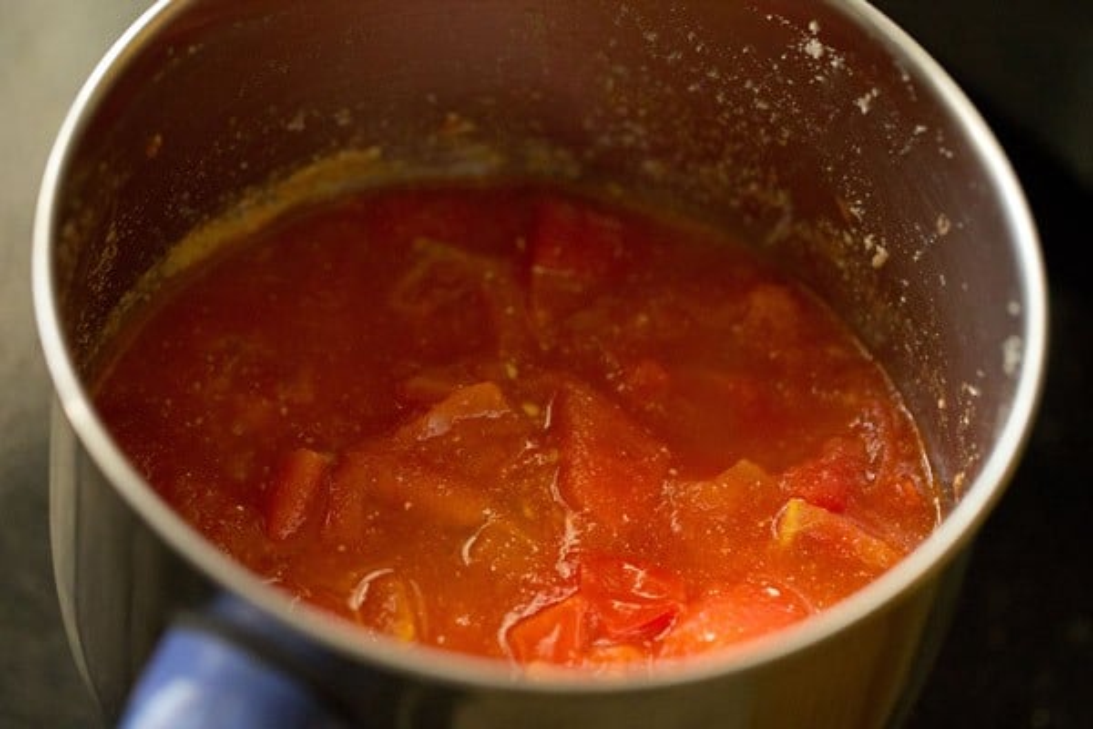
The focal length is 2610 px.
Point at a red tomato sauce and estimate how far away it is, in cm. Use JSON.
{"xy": [525, 427], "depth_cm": 44.1}
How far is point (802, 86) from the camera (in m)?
0.446
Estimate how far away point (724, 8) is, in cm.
44.1
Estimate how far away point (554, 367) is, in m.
0.456
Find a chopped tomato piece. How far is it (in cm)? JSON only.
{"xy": [733, 618], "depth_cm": 40.7}
